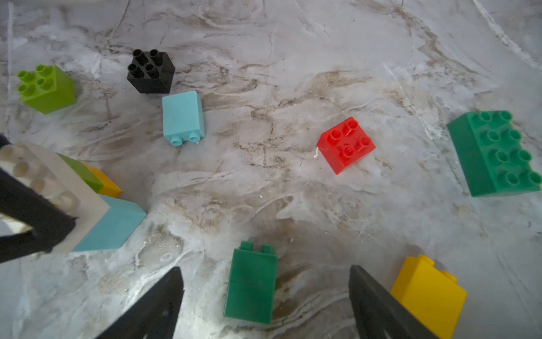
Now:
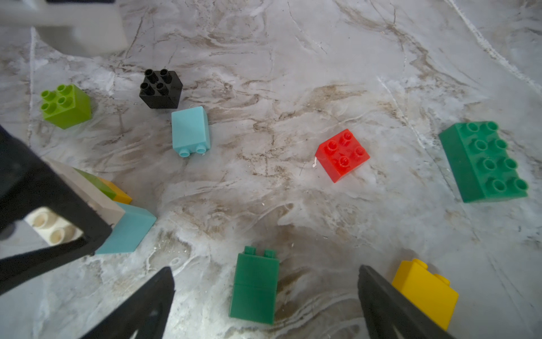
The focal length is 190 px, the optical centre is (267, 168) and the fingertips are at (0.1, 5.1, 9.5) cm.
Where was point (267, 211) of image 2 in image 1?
[265, 204]
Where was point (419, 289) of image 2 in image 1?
[425, 287]
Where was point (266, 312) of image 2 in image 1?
[262, 310]
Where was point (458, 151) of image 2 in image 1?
[468, 142]
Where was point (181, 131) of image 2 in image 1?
[173, 117]
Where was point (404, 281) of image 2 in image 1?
[410, 278]
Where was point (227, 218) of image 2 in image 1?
[222, 211]
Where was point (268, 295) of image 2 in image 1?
[265, 293]
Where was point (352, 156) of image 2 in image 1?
[357, 146]
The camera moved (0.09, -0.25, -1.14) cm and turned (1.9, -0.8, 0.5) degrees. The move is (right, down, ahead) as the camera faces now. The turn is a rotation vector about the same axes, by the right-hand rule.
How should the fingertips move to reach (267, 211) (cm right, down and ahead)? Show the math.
Same point in image 1: (265, 204)
Lens distortion: small
Corrected for the turn = (265, 204) rotated by (-1.9, 0.8, -0.5) degrees = (268, 211)
Shift in x = 268 - 267 = 1 px, too small to triangulate
Depth by eye: about 16.9 cm
Right of the camera: about 0.0 cm
Down from the camera: about 3.6 cm
Offset = (right, down, depth) - fingertips = (0.0, 3.6, 16.9) - (0.1, 5.1, 9.5) = (-0.1, -1.5, 7.4) cm
Between the fingers? no
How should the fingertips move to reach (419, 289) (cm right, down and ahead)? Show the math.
Same point in image 1: (425, 287)
Lens distortion: small
Corrected for the turn = (425, 287) rotated by (-1.9, 0.8, -0.5) degrees = (434, 296)
Shift in x = 434 - 419 = 15 px
Pixels from centre = 434 - 267 = 167 px
Depth = (focal length * move right - pixels from centre * move ahead) / shift = (190 * 0.09 - 167 * (-1.14)) / 15 = (17.1 - (-190.38)) / 15 = 207.48 / 15 = 13.8 cm
Right of the camera: about 11.1 cm
Down from the camera: about 8.2 cm
Offset = (right, down, depth) - fingertips = (11.1, 8.2, 13.8) - (0.1, 5.1, 9.5) = (11.0, 3.1, 4.3) cm
Between the fingers? no
